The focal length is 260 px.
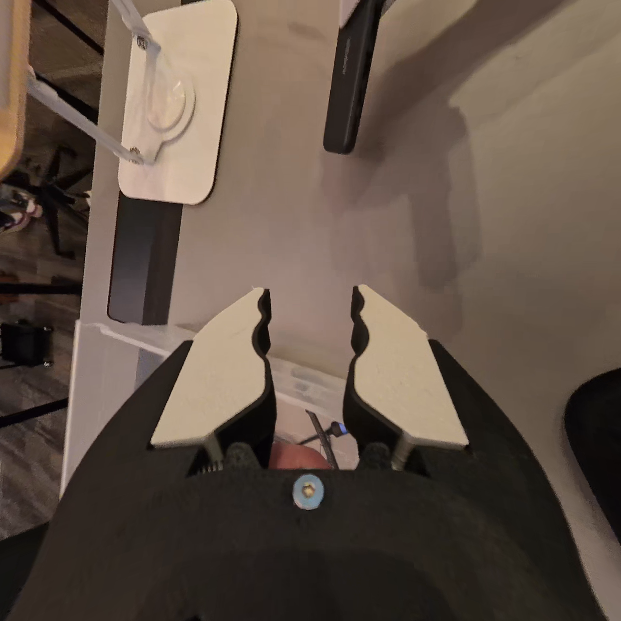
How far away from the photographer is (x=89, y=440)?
28.4 centimetres

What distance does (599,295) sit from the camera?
0.633 feet

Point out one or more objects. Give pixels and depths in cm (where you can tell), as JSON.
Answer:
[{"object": "plug", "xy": [336, 429]}, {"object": "black chair", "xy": [594, 447], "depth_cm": 18.5}]

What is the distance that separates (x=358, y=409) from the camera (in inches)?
2.72

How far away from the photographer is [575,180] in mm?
195

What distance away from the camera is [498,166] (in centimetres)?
21.2

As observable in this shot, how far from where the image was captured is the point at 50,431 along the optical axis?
6.088 ft

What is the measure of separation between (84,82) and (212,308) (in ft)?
7.37

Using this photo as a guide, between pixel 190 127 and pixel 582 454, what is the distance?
0.49m

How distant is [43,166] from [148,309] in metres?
2.32

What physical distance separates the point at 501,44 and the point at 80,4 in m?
2.61

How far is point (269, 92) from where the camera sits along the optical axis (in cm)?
28.1

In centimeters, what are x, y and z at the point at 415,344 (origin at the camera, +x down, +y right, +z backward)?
(1.2, 3.6, -8.9)

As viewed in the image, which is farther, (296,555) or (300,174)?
(300,174)

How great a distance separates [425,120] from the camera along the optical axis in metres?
0.23

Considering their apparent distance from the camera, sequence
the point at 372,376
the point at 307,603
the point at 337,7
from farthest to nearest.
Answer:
the point at 337,7 → the point at 372,376 → the point at 307,603

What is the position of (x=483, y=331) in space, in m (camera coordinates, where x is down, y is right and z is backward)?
(0.018, 0.146, -0.220)

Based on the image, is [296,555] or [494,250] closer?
[296,555]
